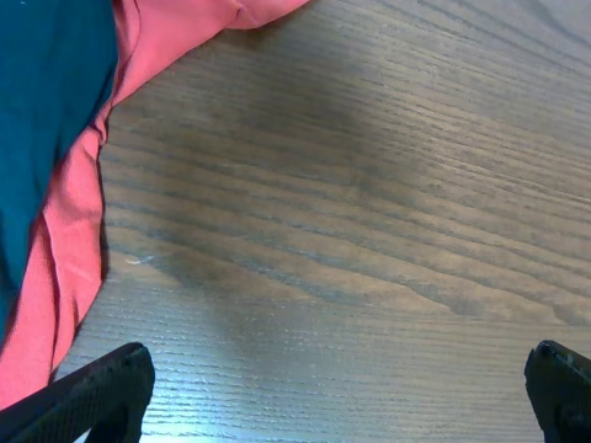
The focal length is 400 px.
To line the gripper up with the cloth near (164, 26), it needs to move 94mm left.
To reach the navy garment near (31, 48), the hand has to go left.
Judging by the wrist camera, the tool tip reaches alignment with the navy garment by moving up.
The depth of the navy garment is 172mm.
The forward distance from the fingertips along the approach axis to the cloth near (164, 26) is 164mm.
